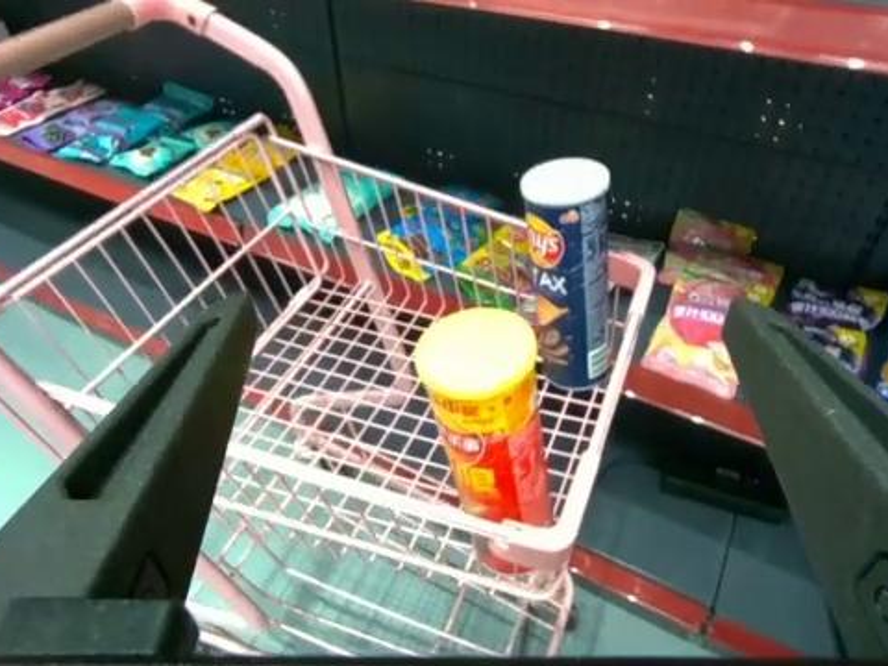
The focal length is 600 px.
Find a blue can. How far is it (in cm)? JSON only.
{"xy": [572, 269], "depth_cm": 49.3}
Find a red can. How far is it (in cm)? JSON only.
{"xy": [487, 435], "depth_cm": 34.6}
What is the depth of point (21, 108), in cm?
128.0
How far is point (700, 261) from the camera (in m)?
0.87
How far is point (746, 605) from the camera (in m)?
0.94
